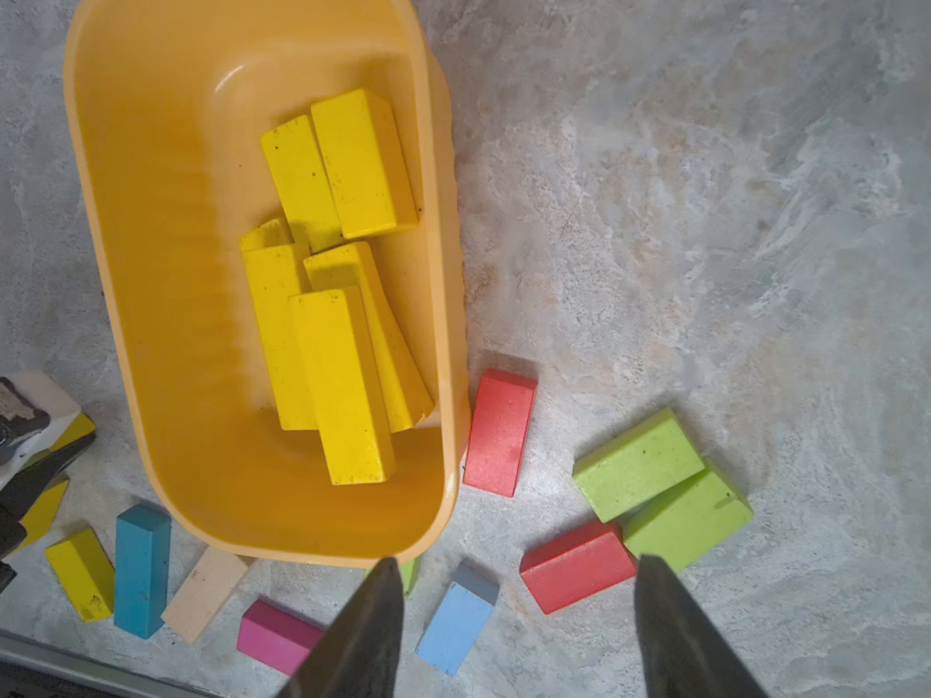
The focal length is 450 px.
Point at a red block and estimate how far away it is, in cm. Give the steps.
Pixel: (585, 561)
Endpoints: (529, 588), (622, 544)
Apparent size = √((622 − 529)² + (588 − 544)²) = 103 px
Physical size ≈ 5.9 cm
Distance = focal length × physical size ÷ apparent size = 450 × 5.9 ÷ 103 = 25.8 cm
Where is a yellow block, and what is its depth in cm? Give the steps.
Pixel: (355, 116)
Endpoints: (326, 172), (401, 153)
Apparent size = √((401 − 326)² + (172 − 153)²) = 77 px
Physical size ≈ 3.5 cm
Distance = focal length × physical size ÷ apparent size = 450 × 3.5 ÷ 77 = 20.5 cm
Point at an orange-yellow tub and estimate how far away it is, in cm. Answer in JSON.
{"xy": [229, 29], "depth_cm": 21.5}
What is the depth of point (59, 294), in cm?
29.8
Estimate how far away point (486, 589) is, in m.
0.271
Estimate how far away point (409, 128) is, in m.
0.233
